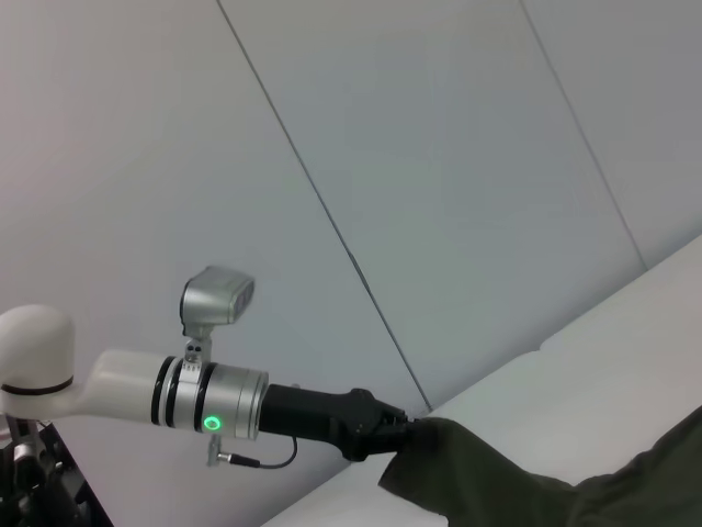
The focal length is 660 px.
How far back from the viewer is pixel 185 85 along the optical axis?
78.7 cm

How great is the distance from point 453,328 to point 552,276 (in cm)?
16.9

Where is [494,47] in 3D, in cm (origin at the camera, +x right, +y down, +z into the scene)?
(18.7, -29.9, 91.3)

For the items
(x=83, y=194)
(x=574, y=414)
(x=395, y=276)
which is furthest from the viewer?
(x=395, y=276)

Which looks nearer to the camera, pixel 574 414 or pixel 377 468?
pixel 574 414

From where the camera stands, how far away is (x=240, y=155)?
0.809 meters

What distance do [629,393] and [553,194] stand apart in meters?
0.384

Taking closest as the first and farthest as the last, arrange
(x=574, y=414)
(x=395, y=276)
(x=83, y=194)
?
(x=574, y=414) < (x=83, y=194) < (x=395, y=276)

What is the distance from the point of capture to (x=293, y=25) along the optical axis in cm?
82.7

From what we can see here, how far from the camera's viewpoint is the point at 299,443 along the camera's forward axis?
0.834m

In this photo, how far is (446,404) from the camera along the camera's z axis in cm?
85.3

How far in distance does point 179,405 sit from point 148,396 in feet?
0.078

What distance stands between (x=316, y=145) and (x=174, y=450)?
40.7cm

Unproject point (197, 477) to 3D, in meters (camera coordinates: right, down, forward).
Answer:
(-0.189, 0.250, 0.795)

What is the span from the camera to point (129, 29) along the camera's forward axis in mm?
766

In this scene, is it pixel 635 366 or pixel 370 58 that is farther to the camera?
pixel 370 58

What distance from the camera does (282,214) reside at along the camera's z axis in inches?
32.58

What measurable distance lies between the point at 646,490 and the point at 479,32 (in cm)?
64.5

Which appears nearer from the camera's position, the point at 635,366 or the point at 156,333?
the point at 635,366

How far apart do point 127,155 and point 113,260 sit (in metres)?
0.122

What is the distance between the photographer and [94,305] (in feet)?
2.498

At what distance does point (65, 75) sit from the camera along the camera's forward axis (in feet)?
2.450

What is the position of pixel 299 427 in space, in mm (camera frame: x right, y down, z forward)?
(-44, 124, 513)
